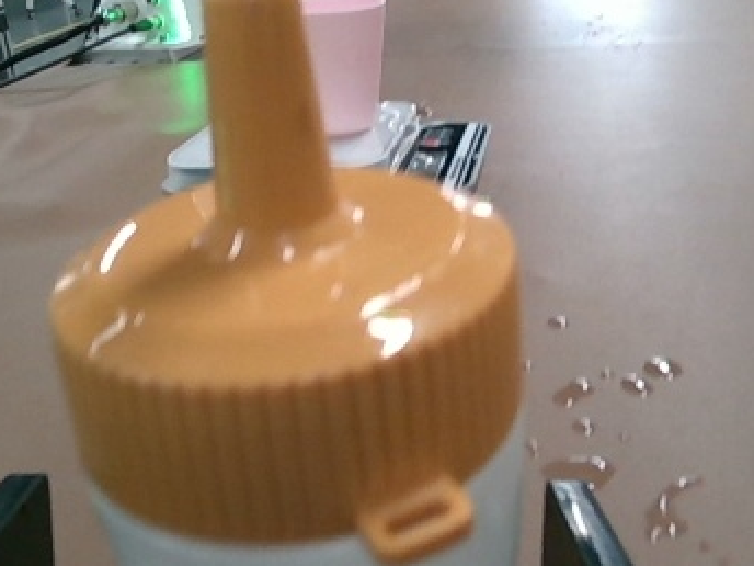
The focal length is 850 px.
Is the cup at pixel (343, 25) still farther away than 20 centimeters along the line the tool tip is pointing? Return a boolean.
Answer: true
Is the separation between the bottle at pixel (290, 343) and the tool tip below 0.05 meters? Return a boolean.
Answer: false
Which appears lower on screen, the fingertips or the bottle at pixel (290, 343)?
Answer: the fingertips
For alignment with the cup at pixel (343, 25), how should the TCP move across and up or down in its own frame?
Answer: 0.4 centimeters to the right; 11.7 centimeters up
